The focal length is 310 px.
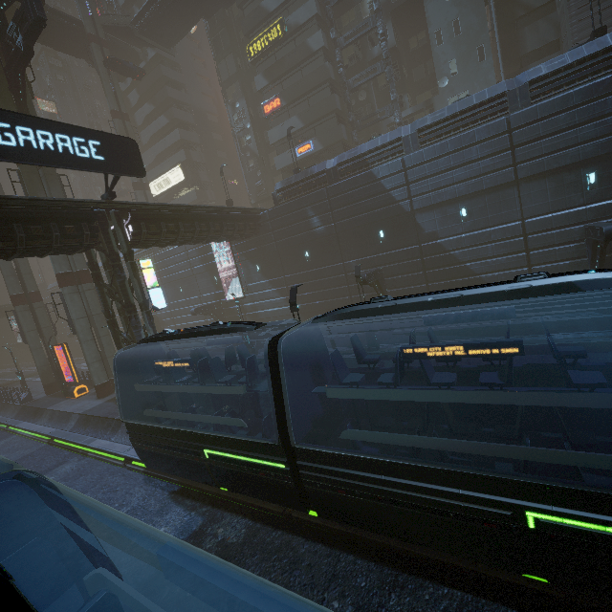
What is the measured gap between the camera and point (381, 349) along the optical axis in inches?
780

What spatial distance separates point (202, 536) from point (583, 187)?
24.0 meters

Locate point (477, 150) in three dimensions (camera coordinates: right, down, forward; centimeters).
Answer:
(1035, -937, 1845)

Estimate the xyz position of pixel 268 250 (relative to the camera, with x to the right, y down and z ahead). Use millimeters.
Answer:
(-3470, -5139, 28109)

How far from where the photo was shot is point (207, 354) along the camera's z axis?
11.8 meters

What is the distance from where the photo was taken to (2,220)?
519 inches

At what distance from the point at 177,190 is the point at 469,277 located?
46977 mm

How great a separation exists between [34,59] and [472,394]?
97.1m

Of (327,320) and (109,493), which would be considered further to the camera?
(109,493)

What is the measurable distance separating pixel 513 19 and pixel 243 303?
3495cm

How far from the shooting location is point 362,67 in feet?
105

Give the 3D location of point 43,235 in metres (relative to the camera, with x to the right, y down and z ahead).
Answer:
(-12.64, -3.38, 14.73)

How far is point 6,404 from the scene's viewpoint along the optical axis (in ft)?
104

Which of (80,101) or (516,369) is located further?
(80,101)

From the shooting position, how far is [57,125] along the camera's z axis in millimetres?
13281

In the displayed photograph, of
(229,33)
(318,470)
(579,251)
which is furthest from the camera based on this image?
(229,33)

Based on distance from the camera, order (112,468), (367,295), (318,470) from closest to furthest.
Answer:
(318,470)
(112,468)
(367,295)

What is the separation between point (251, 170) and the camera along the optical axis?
40.3 metres

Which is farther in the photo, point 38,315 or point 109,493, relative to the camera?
point 38,315

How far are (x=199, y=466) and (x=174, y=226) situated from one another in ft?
51.0

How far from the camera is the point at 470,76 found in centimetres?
2769

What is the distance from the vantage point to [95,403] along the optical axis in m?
23.6

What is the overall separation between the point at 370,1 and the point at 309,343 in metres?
38.7
